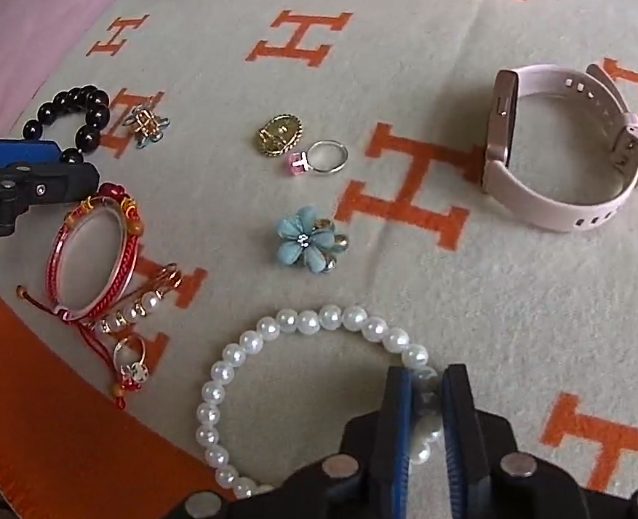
**Question:** Compute the norm of the vector from the spot at x=514, y=516 to the spot at x=612, y=72. Use m. Just the number.
**Answer:** 0.181

**Question:** The spot at x=519, y=25 or the spot at x=612, y=72: which one is nearer the camera?
**Answer:** spot at x=612, y=72

**Question:** The spot at x=472, y=132 closer than 0.4 m to the lens? (Y/N)
**Answer:** Y.

**Question:** What's the z-distance of the spot at x=157, y=62 from the camera? Use m. Just the number.
**Answer:** 0.240

**Question:** How far away does the spot at x=425, y=73 sit from the point where this was shot? Use m. Just the number.
**Answer:** 0.174

**Question:** depth of the spot at x=540, y=111
Use m. Just the number.
**Answer:** 0.150

**Question:** Is the spot at x=514, y=516 at less than 0.1 m from the camera? (Y/N)
**Answer:** Y.

